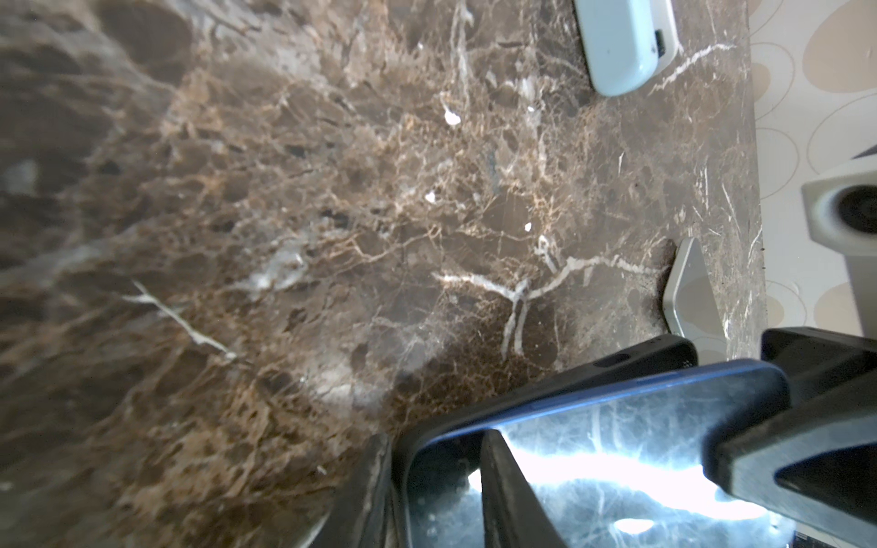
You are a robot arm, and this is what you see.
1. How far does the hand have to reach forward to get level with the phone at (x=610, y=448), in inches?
around 0.3 in
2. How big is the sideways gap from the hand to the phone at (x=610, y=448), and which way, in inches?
2.4 in to the right
